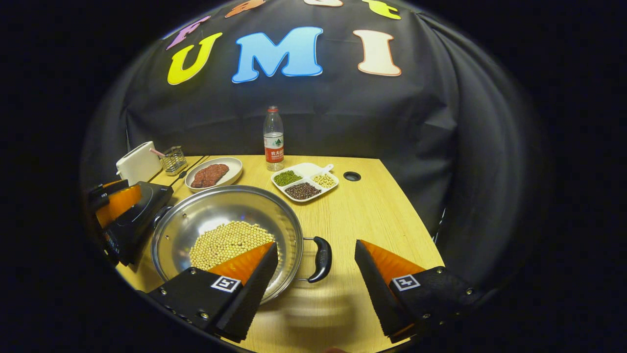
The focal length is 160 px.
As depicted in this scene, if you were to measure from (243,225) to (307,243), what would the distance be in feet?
0.416

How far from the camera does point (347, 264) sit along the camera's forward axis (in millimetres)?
225

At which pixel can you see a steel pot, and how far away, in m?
(220, 205), 0.282 m

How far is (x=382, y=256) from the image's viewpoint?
0.106 meters

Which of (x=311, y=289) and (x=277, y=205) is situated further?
(x=277, y=205)

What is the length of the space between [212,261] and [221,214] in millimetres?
117

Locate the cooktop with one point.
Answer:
(147,201)

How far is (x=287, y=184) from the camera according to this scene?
1.363ft

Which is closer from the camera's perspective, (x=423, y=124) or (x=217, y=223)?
(x=217, y=223)

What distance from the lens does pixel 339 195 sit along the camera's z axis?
1.287 ft

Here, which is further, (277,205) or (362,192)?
(362,192)

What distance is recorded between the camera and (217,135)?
56.0 cm

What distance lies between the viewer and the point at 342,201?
1.223ft

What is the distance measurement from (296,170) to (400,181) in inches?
17.56

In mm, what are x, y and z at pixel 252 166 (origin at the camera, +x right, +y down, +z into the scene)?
(-225, -55, 532)

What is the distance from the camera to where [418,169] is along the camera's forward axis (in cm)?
55.6

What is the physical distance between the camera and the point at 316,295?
173 millimetres

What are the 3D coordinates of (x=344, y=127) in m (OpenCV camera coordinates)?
(0.109, -0.216, 0.538)

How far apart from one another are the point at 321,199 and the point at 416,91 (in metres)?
0.558
